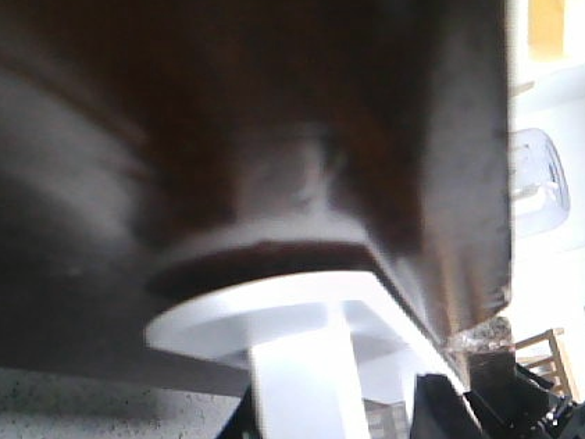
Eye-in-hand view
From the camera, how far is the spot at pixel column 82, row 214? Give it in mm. 69
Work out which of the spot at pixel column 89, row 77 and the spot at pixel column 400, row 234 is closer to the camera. spot at pixel column 89, row 77
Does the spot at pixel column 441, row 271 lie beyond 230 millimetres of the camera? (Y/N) N.
